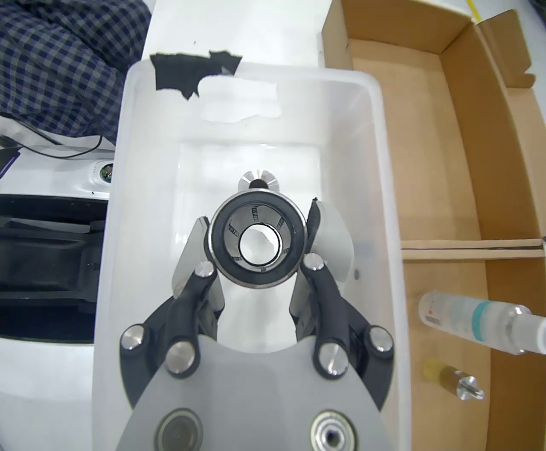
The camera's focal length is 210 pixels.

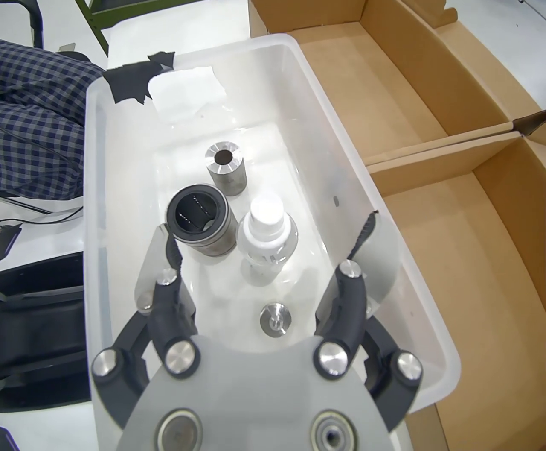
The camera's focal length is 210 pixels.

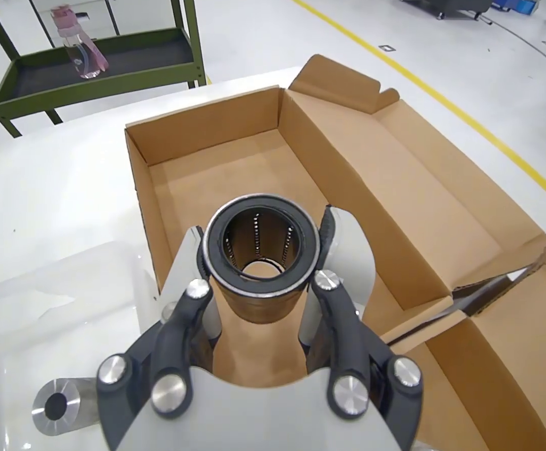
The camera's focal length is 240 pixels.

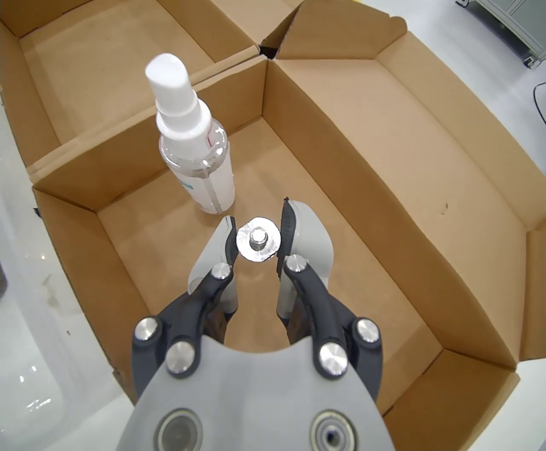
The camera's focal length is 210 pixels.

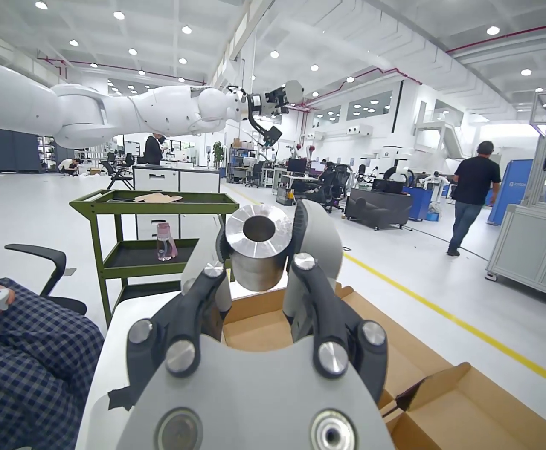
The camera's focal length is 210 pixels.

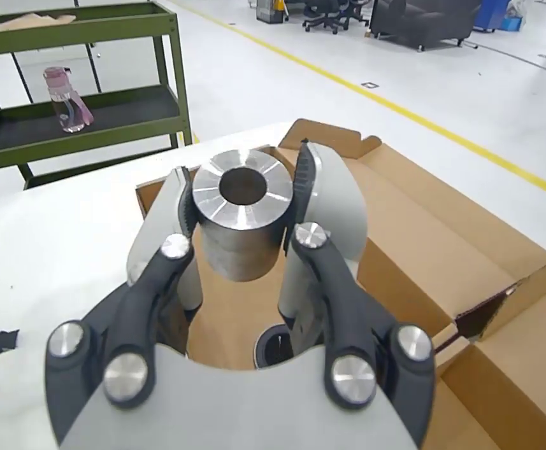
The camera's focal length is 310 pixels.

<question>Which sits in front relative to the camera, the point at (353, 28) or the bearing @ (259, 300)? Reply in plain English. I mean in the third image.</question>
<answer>Closer: the bearing @ (259, 300)</answer>
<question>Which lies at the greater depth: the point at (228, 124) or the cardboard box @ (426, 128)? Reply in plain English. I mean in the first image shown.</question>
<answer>The cardboard box @ (426, 128), by depth.</answer>
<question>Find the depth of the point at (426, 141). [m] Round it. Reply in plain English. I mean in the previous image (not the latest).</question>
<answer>Depth: 4.04 metres.</answer>
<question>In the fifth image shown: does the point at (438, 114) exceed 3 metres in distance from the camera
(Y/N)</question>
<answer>Y</answer>
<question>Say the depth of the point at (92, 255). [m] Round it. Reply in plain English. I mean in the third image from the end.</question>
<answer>It's roughly 0.15 metres from the lens.</answer>
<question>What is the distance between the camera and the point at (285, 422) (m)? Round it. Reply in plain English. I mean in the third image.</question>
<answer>It's roughly 0.05 metres from the lens.</answer>
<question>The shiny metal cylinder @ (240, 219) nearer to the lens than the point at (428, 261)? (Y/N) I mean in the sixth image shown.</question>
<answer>Y</answer>
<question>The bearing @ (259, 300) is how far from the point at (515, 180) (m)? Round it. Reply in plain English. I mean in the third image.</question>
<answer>1.61 metres</answer>
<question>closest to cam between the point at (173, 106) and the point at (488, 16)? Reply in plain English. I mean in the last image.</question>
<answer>The closer one is the point at (173, 106).</answer>
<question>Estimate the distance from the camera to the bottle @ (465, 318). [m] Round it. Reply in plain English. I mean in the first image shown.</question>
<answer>About 0.17 metres from the camera.</answer>
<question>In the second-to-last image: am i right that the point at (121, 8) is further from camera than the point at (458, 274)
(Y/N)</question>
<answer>Y</answer>
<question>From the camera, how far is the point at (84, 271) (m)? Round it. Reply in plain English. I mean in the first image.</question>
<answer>Somewhere near 0.48 metres.</answer>
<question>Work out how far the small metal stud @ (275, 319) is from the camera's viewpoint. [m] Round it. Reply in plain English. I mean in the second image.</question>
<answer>0.15 metres, roughly.</answer>
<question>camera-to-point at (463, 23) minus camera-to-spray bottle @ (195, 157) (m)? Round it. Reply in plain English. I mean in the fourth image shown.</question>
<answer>By about 1.23 metres.</answer>
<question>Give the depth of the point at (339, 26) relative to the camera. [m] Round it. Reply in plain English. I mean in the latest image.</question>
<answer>The point at (339, 26) sits about 3.31 metres away.</answer>
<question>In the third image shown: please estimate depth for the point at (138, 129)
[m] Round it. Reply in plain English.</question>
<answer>Depth: 0.29 metres.</answer>
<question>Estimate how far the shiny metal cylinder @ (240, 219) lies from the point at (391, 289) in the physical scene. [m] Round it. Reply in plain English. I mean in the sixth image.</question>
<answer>Roughly 0.27 metres in a straight line.</answer>
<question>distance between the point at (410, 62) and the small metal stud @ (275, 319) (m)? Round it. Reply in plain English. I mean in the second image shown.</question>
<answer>It comes to 0.39 metres.</answer>
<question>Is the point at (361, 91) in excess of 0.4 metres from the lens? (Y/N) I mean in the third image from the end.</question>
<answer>N</answer>
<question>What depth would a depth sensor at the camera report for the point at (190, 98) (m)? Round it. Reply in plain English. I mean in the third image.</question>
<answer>About 0.43 metres from the camera.</answer>
